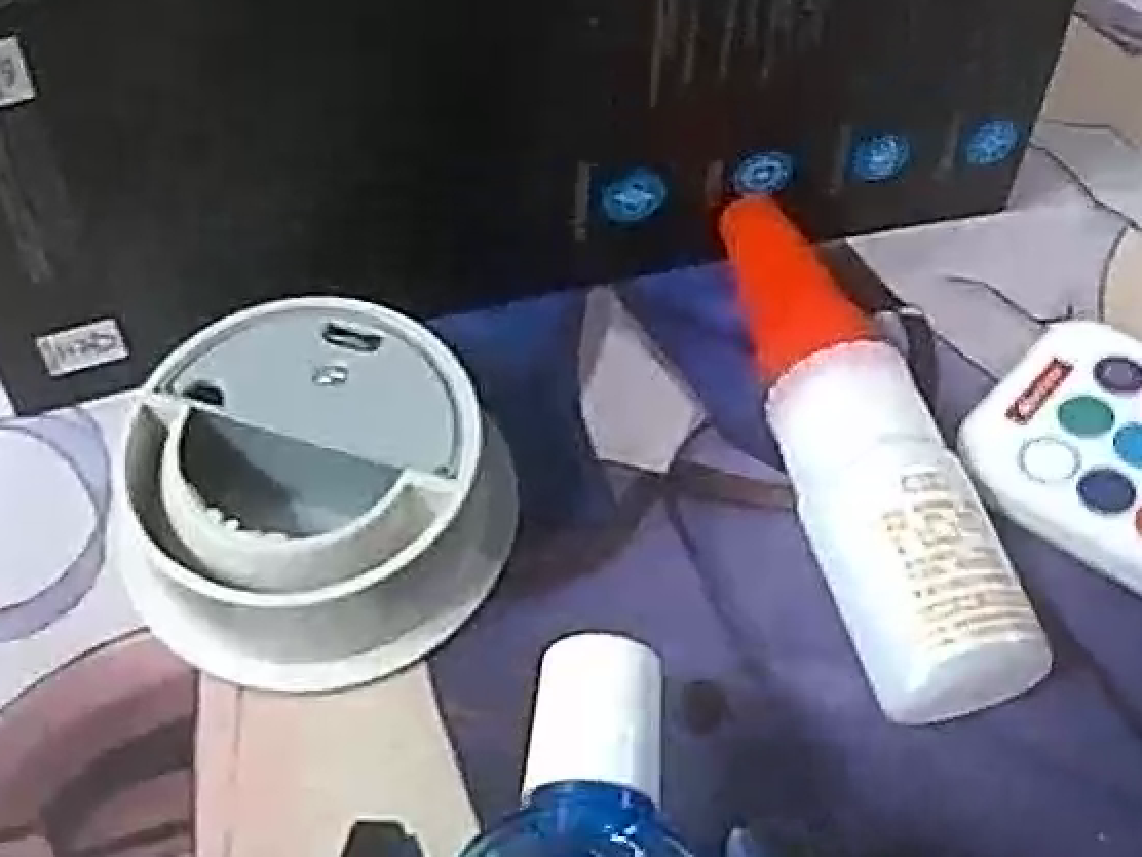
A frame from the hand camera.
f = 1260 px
In three-dimensional space, how far apart are the black box at pixel (500, 95) and the glue bottle at pixel (933, 605)? Report lengths in cm. Number only.
8.6
How wide is the glue bottle at pixel (933, 605) where the fingers would close on it? Report lengths in cm. Number only.
2.1
